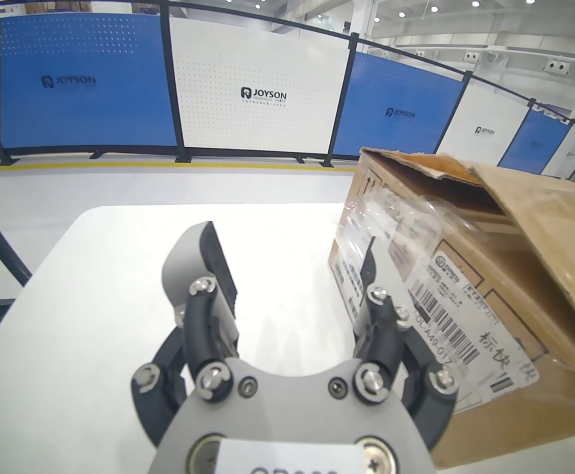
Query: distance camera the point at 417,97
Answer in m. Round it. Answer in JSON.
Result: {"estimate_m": 2.16}
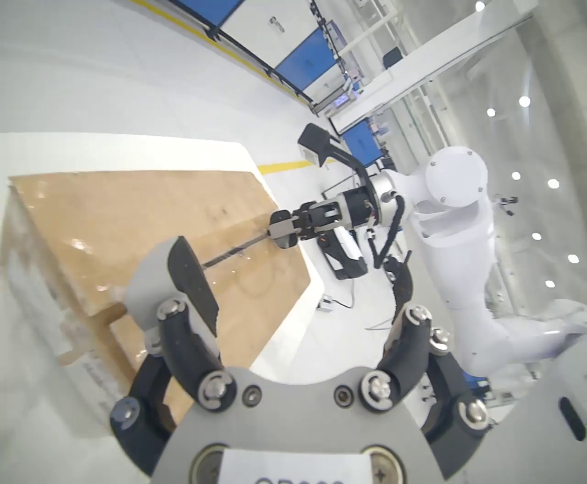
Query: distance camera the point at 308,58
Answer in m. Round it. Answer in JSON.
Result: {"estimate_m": 3.50}
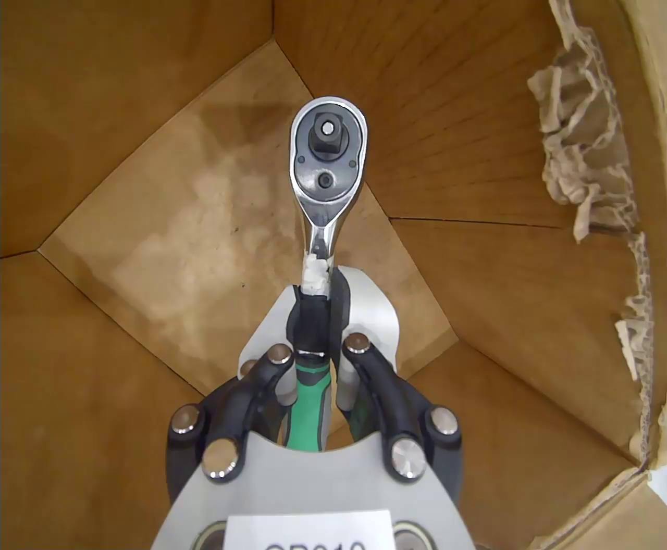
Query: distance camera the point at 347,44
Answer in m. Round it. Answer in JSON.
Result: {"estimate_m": 0.11}
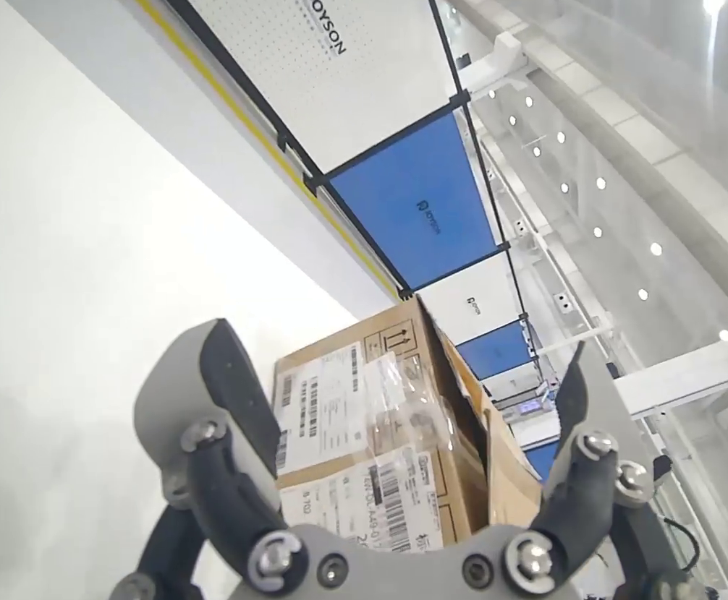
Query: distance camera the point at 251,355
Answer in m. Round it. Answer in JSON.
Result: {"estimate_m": 0.34}
